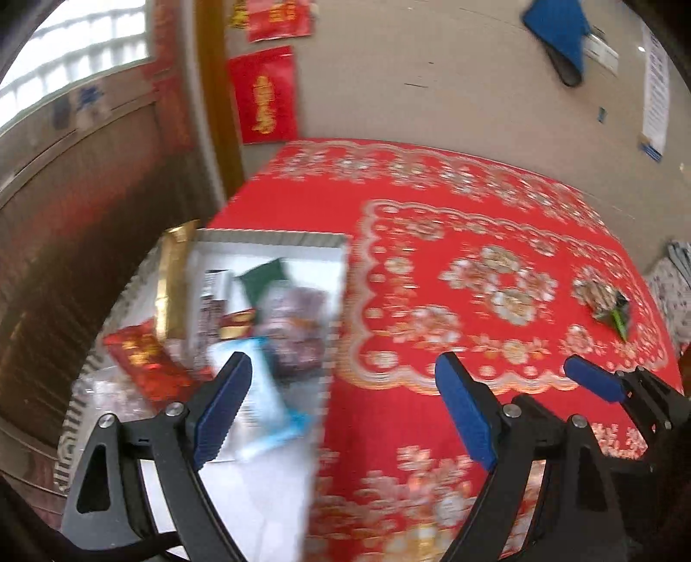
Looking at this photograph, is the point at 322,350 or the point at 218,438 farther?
the point at 322,350

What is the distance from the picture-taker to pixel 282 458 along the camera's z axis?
156mm

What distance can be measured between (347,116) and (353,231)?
40.7 centimetres

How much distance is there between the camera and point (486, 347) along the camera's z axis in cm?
21.6

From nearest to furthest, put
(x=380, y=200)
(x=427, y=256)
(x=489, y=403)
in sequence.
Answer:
(x=489, y=403), (x=427, y=256), (x=380, y=200)

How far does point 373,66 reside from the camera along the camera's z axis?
44.7 cm

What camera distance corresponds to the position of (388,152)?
51.7 centimetres

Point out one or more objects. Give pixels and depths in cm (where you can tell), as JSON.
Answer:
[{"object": "white tray", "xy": [267, 237], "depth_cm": 26.8}, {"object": "gold packet", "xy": [173, 276], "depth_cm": 21.8}, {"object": "light-blue packet", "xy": [267, 414], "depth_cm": 13.9}, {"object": "beige wall", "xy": [432, 87], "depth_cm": 46.1}, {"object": "brown slatted shutter", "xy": [64, 216]}, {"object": "red packet", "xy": [147, 363], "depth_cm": 14.3}]

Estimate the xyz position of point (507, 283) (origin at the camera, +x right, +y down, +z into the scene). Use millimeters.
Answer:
(195, -2, 270)

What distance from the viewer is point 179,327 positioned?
8.10 inches

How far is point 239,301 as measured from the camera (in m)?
0.246

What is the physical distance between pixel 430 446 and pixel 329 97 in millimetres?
674

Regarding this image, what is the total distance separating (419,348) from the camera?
218 mm

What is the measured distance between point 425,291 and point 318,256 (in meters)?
0.116

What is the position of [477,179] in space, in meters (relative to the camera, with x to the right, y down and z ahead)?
(0.271, -0.212, 0.455)

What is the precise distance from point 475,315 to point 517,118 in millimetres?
581

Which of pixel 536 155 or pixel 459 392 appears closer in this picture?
pixel 459 392

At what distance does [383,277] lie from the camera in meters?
0.272
